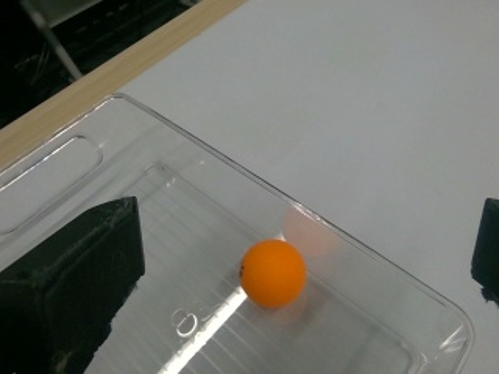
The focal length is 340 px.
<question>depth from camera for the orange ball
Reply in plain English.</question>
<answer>That's 19.4 centimeters.</answer>
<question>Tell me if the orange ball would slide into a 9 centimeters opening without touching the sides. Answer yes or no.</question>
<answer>yes</answer>
